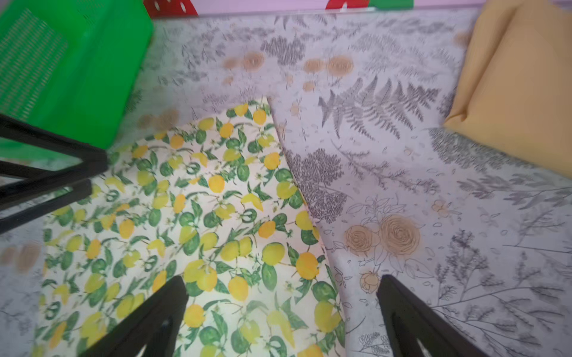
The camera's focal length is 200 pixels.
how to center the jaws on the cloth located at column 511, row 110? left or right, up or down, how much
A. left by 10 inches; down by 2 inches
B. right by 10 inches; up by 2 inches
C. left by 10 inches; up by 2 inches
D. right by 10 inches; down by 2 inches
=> B
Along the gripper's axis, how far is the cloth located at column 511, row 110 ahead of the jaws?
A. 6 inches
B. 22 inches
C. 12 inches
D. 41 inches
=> A
